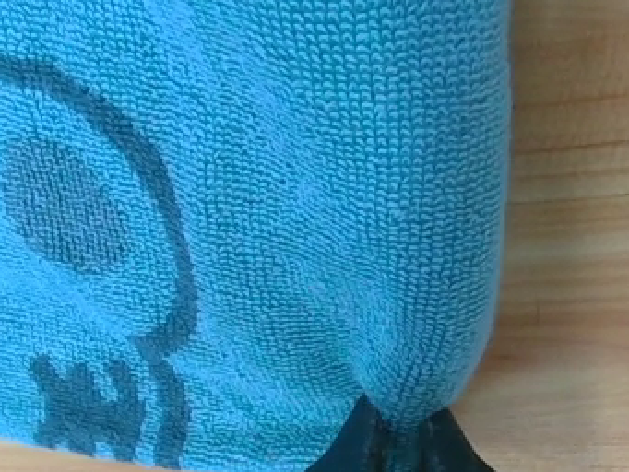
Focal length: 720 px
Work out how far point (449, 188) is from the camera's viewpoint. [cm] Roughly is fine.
10 cm.

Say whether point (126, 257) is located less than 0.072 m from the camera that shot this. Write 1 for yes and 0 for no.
0

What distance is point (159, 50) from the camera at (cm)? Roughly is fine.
Roughly 12 cm from the viewpoint.

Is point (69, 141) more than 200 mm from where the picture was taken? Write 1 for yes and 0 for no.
0

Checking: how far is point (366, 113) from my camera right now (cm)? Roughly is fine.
Roughly 10 cm.

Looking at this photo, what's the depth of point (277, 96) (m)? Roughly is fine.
Roughly 0.11 m.

